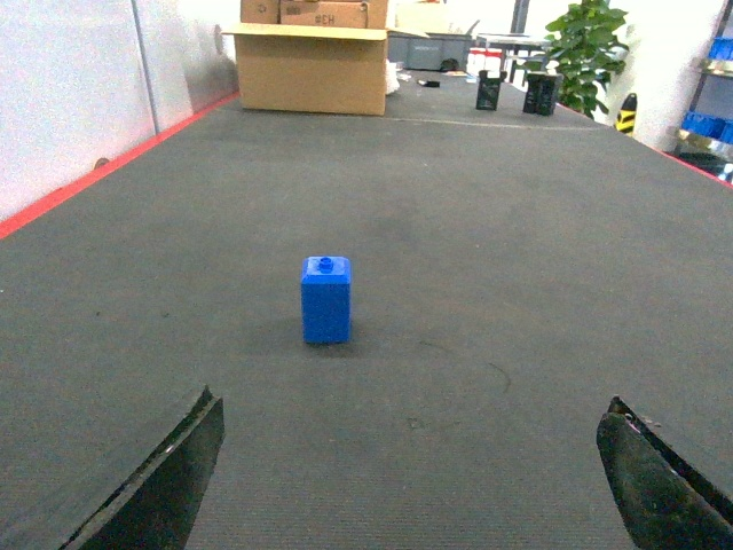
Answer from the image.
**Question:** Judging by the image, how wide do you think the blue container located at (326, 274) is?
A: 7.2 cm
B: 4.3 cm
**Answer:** B

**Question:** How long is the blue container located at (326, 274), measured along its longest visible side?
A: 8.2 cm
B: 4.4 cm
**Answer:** A

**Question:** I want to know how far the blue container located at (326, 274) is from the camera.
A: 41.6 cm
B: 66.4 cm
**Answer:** A

